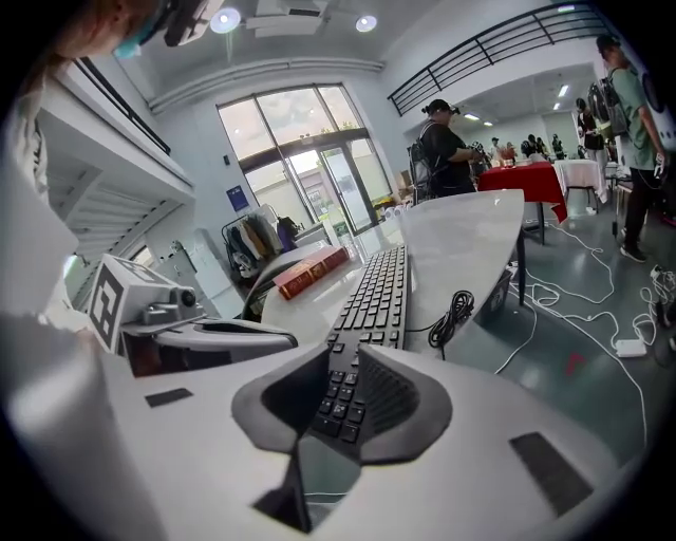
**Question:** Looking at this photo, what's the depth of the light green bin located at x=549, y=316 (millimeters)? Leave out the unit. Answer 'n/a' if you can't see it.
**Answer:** n/a

**Question:** Give me the range from the camera to the point at x=459, y=274. (Unit: millimeters) Leave out the unit.
**Answer:** 256

**Question:** depth of the point at x=303, y=147
(Unit: millimeters) Leave out the unit.
**Answer:** 3290

